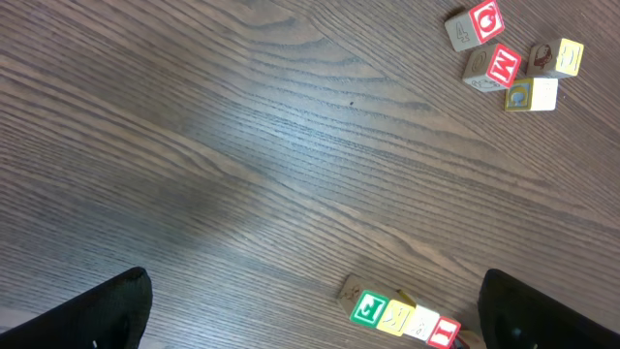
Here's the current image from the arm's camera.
Prompt: I need to point straight at the yellow block at pixel (399, 311). How much left/right, how much up/down? (Unit: centimetres) Answer in a sentence.
Response: To center the yellow block at pixel (399, 311) on the tool axis, the gripper moves 7.9 centimetres to the right and 16.1 centimetres down.

Prompt: Ignoring left-right and up-down, how far ahead of the fingers along the gripper's pointing direction is the whitish block at pixel (556, 56)? (Unit: centimetres) Answer in a sentence.
Response: Looking down the gripper's axis, the fingertips are behind the whitish block at pixel (556, 56) by 24.4 centimetres.

Prompt: Move the jaws to point at the green block at pixel (371, 305): how far each way? (Unit: centimetres) Answer in a sentence.
Response: Before approaching the green block at pixel (371, 305), the arm must first move 5.2 centimetres to the right and 14.9 centimetres down.

Prompt: Say how far the tool tip is from the pale block at pixel (491, 69). (Unit: centimetres) Answer in a sentence.
Response: The gap from the gripper tips to the pale block at pixel (491, 69) is around 27.0 centimetres.

Prompt: Along the approach direction, how far is the green block at pixel (371, 305) past the fingertips? (Unit: centimetres) Answer in a sentence.
Response: Moving straight along its axis, the tool tip reaches the level of the green block at pixel (371, 305) after 12.4 centimetres.

Prompt: Is the whitish block at pixel (556, 56) found on the right side of the jaws from the camera's view?
Response: yes

Prompt: I'd like to know the vertical offset, gripper frame, from my fingers' line to the whitish block at pixel (556, 56). (Unit: centimetres) Answer in a sentence.
Response: Looking through the wrist camera, the vertical separation between the gripper's forward line and the whitish block at pixel (556, 56) is 4.4 centimetres up.

Prompt: Tell me how much farther the gripper must advance to line up with the yellow block at pixel (399, 311). (Unit: centimetres) Answer in a sentence.
Response: The approach-axis offset between the TCP and the yellow block at pixel (399, 311) is 12.8 centimetres.

